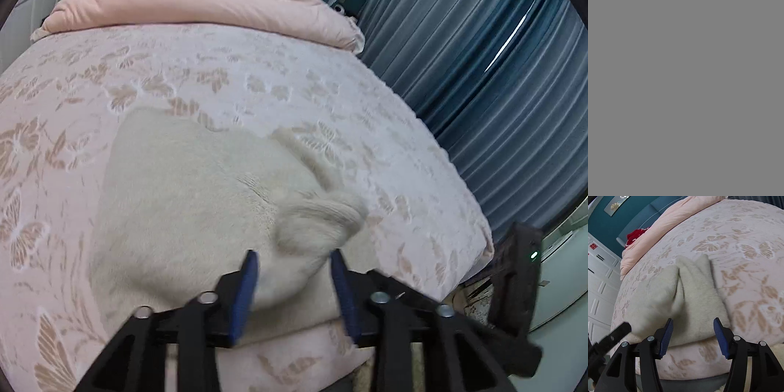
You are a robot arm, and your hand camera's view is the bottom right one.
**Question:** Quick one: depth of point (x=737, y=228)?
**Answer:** 27.2 cm

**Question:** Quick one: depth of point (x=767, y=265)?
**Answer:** 14.5 cm

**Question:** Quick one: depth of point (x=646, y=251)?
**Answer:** 90.0 cm

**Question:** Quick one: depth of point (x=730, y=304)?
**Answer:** 16.7 cm

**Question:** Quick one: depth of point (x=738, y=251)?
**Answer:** 21.4 cm

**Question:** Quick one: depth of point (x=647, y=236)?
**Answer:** 82.9 cm

